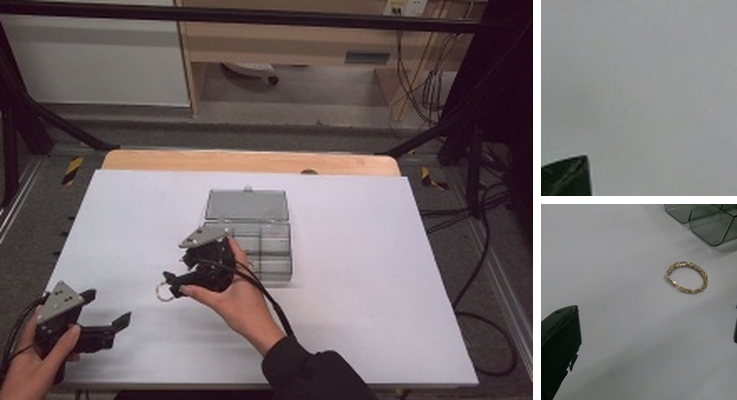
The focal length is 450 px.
Give the 3D distance separating pixel 601,160 and pixel 666,135.
Answer:
1.3in
Estimate the distance from the camera to pixel 721,31.
Answer:
10.6in
Taking 20in as the threshold, is pixel 666,135 beyond it from the camera?
Answer:
no
checking depth order, pixel 701,96 or pixel 656,188 nearer the camera?
Answer:
pixel 656,188
How much distance separates the camera from pixel 601,160?
Answer:
8.7in
what depth is pixel 721,15 at
Answer:
11.0in
What's the z-distance of pixel 591,45 from the camera?
Answer:
11.1in
